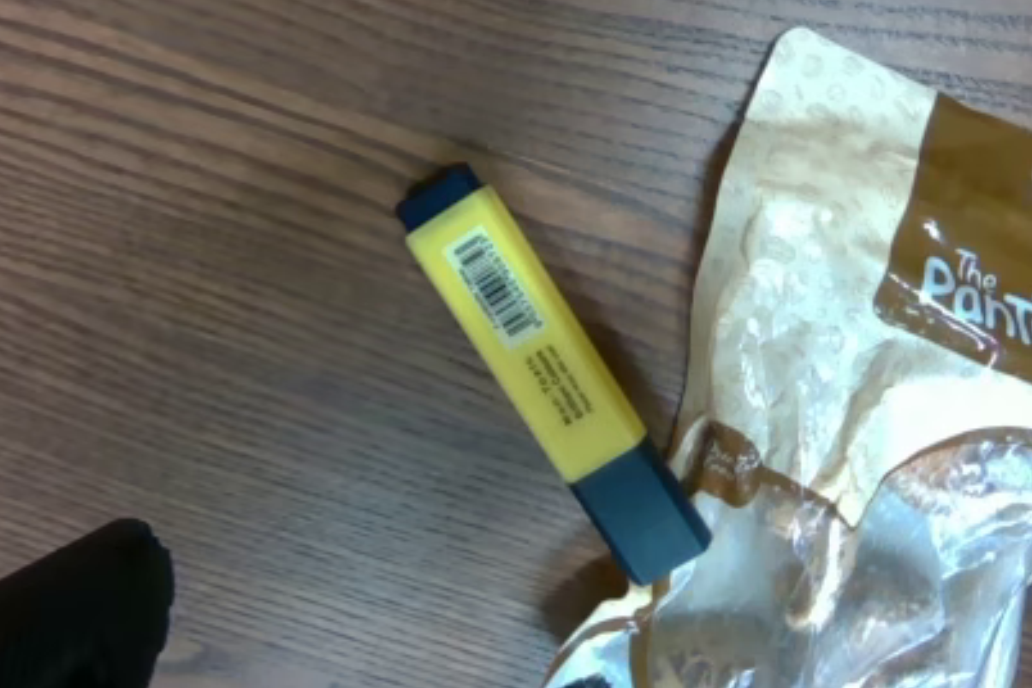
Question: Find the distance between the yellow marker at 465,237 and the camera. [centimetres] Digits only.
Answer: 20.3

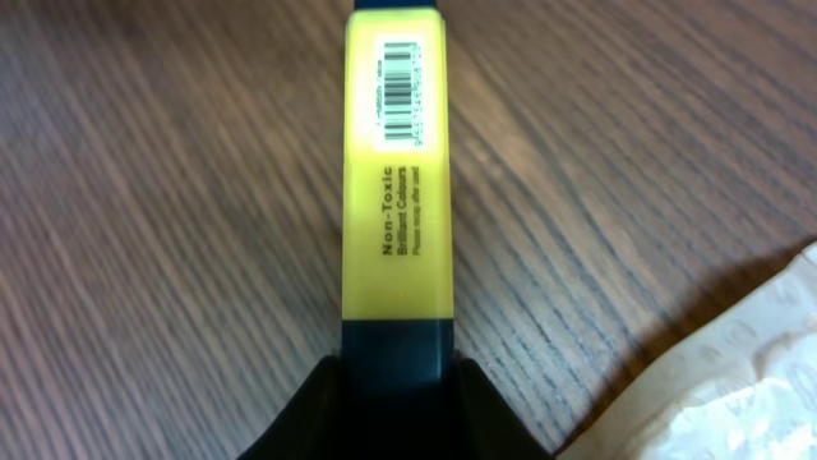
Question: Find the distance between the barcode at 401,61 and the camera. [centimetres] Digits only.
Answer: 9.8

